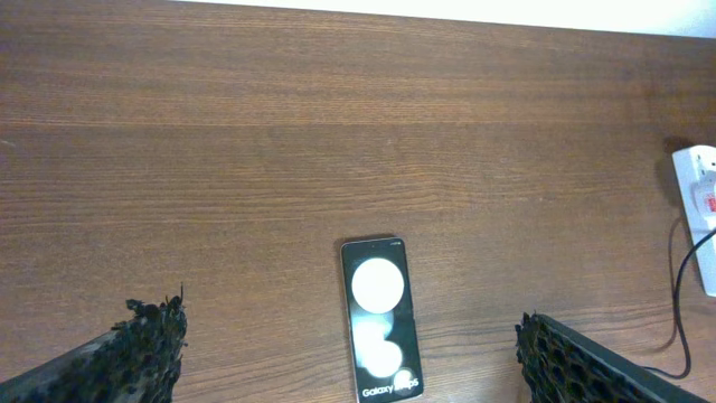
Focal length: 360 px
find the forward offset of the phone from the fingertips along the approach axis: about 22.9 cm
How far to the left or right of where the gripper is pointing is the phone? right: 2.1 cm
